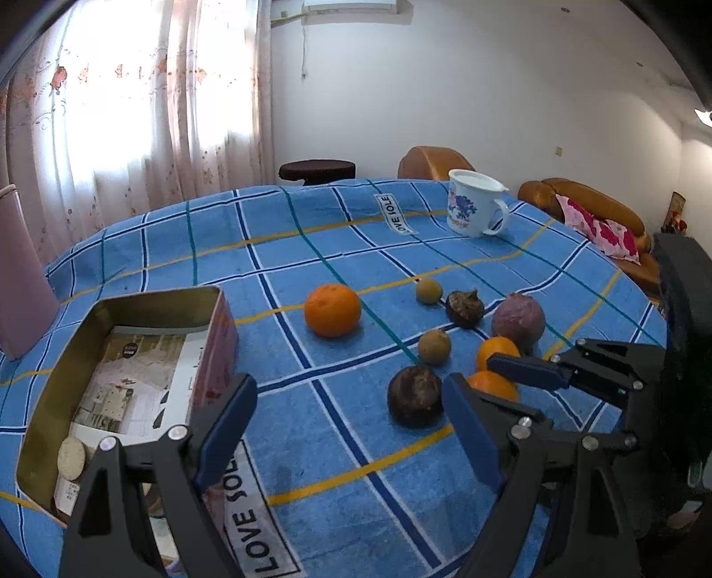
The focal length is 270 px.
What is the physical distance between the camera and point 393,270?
308 millimetres

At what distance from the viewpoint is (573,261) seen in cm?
30.9

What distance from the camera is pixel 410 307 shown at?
0.844 ft

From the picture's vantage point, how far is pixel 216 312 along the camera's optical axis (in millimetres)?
172

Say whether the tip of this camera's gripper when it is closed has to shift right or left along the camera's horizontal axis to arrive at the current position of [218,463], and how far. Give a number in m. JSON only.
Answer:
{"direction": "left", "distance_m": 0.041}

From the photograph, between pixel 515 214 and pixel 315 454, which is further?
pixel 515 214

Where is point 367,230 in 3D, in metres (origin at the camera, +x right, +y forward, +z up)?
(0.029, 0.393, 0.108)

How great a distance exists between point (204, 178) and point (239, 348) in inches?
63.19

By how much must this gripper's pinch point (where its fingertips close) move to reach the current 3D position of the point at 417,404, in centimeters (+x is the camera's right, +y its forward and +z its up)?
(4.1, 2.0, -2.5)

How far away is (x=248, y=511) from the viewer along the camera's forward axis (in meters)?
0.108

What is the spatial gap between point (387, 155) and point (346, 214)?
218.8 cm

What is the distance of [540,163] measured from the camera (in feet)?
6.350

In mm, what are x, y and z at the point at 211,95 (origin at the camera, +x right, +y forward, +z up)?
(-858, 1165, 1307)

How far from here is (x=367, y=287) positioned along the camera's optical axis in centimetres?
28.0

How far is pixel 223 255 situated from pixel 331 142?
231.1 centimetres

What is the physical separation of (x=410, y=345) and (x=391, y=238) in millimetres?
210

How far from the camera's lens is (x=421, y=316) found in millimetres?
246

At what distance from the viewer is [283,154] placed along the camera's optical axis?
2224 millimetres

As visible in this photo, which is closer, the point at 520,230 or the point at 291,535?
the point at 291,535

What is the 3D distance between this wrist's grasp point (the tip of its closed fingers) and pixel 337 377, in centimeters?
6.2

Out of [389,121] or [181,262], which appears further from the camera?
[389,121]

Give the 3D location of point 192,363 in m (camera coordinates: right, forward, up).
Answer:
(-0.124, 0.188, -0.048)

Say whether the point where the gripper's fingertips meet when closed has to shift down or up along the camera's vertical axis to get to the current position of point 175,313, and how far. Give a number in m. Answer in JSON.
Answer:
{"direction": "up", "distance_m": 0.027}

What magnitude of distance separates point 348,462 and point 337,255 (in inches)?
9.74

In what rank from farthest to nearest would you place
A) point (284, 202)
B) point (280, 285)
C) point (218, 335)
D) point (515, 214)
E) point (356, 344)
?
point (515, 214), point (284, 202), point (280, 285), point (356, 344), point (218, 335)

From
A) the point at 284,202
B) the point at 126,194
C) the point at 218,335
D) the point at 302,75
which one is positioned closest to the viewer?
the point at 218,335

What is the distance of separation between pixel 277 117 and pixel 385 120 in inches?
38.84
